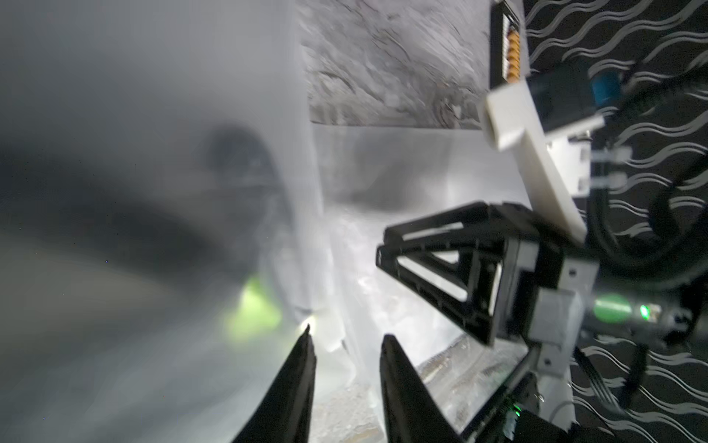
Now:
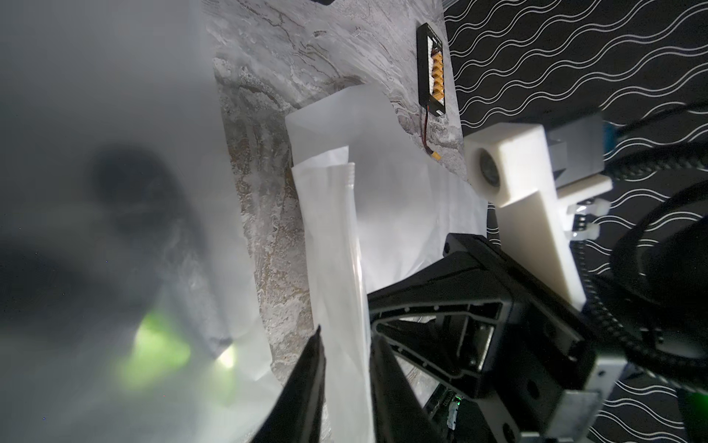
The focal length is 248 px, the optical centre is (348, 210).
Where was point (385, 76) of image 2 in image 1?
[456, 59]
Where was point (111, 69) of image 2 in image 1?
[222, 59]
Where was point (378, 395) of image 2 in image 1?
on the gripper
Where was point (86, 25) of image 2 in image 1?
[204, 20]
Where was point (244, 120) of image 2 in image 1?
[322, 105]
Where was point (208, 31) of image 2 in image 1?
[296, 20]
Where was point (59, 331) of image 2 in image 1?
[185, 283]
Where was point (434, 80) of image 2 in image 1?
[508, 63]
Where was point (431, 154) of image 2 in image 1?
hidden
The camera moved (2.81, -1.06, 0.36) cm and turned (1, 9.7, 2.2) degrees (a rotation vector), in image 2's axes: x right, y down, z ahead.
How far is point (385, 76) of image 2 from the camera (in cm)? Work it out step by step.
In image 1: (456, 59)
Lens distortion: small, but non-square pixels can throw off triangulation
Depth by eye ≈ 37.4 cm
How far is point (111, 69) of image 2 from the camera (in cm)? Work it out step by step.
In image 1: (222, 59)
Lens distortion: small, but non-square pixels can throw off triangulation
Depth by eye ≈ 15.6 cm
